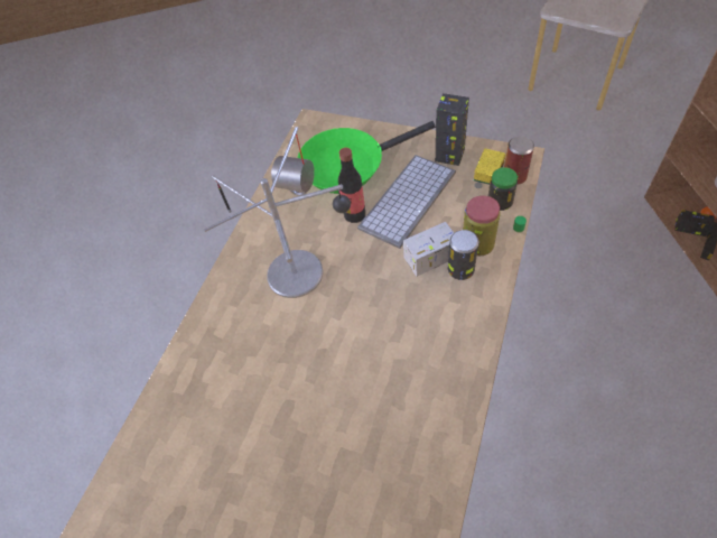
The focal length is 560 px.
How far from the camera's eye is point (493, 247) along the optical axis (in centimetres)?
139.4

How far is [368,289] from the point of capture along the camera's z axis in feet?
4.520

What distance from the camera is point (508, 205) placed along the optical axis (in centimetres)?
145.6

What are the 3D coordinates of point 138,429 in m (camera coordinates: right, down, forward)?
(-0.478, 0.349, 1.232)

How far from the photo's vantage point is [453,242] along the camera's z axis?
1283mm

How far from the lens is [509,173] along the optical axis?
141.4 centimetres

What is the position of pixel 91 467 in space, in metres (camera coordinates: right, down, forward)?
(-1.011, 0.752, 2.148)

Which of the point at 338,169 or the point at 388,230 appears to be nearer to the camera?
the point at 388,230

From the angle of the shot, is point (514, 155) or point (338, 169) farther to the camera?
point (338, 169)

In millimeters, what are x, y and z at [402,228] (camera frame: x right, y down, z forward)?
(115, -106, 1453)

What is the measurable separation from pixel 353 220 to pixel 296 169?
239mm

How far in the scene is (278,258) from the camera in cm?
143.9

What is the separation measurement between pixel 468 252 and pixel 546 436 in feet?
3.636

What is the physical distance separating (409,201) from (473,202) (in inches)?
9.08

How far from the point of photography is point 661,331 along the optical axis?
2239mm

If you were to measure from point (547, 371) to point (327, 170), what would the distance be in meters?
1.219

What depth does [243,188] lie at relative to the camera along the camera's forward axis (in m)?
2.887

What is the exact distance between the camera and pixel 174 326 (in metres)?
2.464

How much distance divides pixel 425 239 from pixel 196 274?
5.098 feet

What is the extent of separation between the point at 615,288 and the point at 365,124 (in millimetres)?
1359
